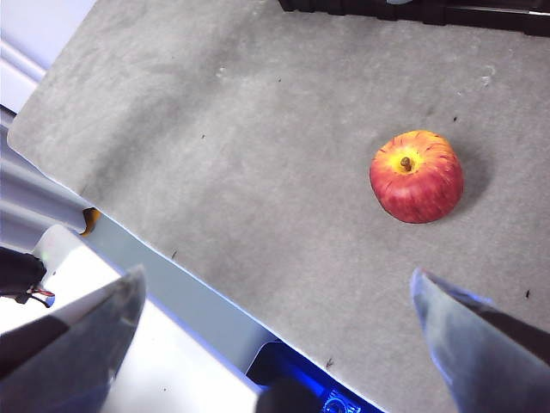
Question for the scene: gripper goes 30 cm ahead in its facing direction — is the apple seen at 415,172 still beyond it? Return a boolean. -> false
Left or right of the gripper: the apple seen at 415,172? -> right
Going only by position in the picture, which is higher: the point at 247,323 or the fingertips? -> the fingertips
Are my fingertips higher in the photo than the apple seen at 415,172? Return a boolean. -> false
